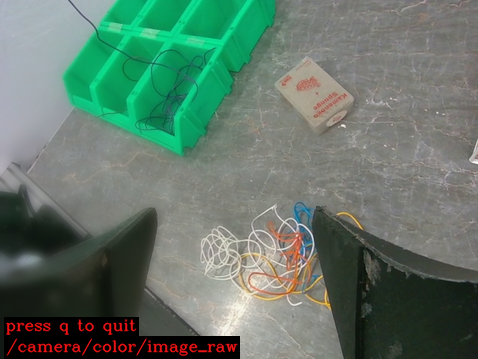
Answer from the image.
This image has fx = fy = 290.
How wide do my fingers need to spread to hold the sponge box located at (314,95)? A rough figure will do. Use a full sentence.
The real width of the sponge box located at (314,95) is roughly 7 centimeters.

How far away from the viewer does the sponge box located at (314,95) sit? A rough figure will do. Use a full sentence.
Looking through the camera, the sponge box located at (314,95) is about 42 centimeters away.

